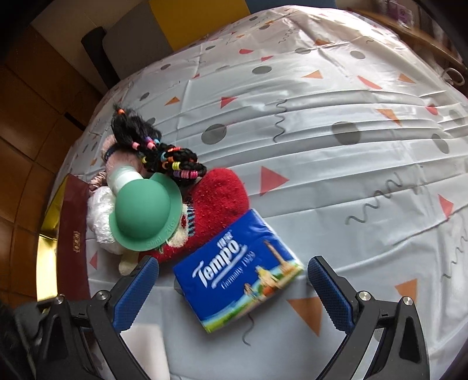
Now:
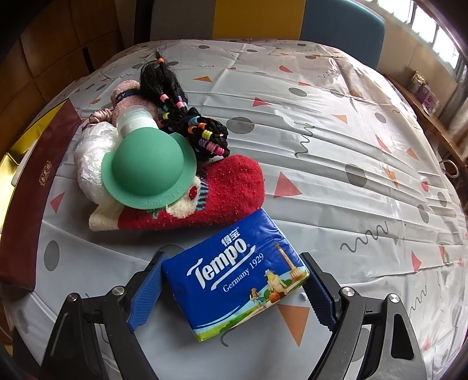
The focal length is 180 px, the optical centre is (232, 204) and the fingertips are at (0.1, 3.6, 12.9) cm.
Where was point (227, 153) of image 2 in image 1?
[204, 171]
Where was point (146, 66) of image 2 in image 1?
[113, 121]
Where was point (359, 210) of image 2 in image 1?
[359, 172]
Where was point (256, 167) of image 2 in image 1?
[230, 176]
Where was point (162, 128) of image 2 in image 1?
[146, 172]
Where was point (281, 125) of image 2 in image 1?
[253, 114]
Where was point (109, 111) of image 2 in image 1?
[103, 172]
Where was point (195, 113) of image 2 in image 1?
[164, 148]
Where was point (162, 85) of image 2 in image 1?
[130, 135]
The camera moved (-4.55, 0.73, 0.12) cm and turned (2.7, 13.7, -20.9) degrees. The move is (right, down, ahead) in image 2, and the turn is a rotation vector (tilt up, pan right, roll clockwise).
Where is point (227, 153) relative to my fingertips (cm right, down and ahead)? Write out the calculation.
Match in image 1: (204, 171)
Lens distortion: small
With the camera's turn undone = (204, 171) rotated by (-2.7, -13.7, 20.9) degrees = (172, 162)
Parallax in x = 172 - 227 = -55 px
Pixels from centre = 172 - 232 = -60 px
Depth = (focal length * move right - pixels from centre * move ahead) / parallax = (180 * (-4.55) - (-60) * 0.12) / (-55) = (-819 - (-7.2)) / (-55) = -811.8 / (-55) = 14.8 cm
Right of the camera = (x - centre x) * depth / focal length = (227 - 232) * 14.8 / 180 = -0.4 cm
Down from the camera = (y - centre y) * depth / focal length = (153 - 204) * 14.8 / 180 = -4.2 cm
From the fingertips = (right, down, depth) - fingertips = (-0.4, -4.2, 14.8) - (0.1, 3.6, 12.9) = (-0.5, -7.8, 1.9) cm
Between the fingers? no
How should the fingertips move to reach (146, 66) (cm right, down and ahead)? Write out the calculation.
Match in image 1: (113, 121)
Lens distortion: large, but it has little effect on this depth
With the camera's turn undone = (113, 121) rotated by (-2.7, -13.7, 20.9) degrees = (91, 66)
Parallax in x = 91 - 146 = -55 px
Pixels from centre = 91 - 232 = -141 px
Depth = (focal length * move right - pixels from centre * move ahead) / parallax = (180 * (-4.55) - (-141) * 0.12) / (-55) = (-819 - (-16.92)) / (-55) = -802.08 / (-55) = 14.6 cm
Right of the camera ~ -10.1 cm
Down from the camera ~ -16.1 cm
From the fingertips = (right, down, depth) - fingertips = (-10.1, -16.1, 14.6) - (0.1, 3.6, 12.9) = (-10.2, -19.7, 1.7) cm
Between the fingers? no
